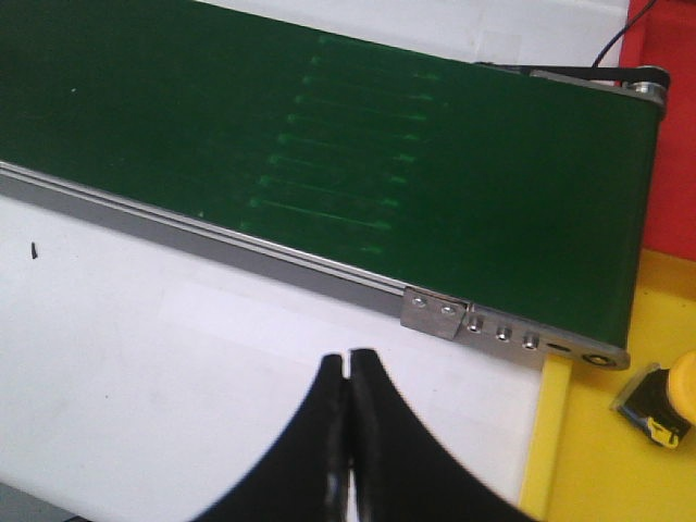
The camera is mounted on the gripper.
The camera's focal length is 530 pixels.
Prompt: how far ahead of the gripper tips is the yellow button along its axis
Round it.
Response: around 11 centimeters

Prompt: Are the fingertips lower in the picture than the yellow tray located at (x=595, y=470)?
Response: no

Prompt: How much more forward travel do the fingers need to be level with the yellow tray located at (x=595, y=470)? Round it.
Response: around 14 centimeters

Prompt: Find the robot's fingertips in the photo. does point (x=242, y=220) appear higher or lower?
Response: higher

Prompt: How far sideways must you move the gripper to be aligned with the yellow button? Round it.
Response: 15 centimeters to the right

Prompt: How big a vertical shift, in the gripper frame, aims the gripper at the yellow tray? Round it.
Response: 15 centimeters down

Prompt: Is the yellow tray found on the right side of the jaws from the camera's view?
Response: yes

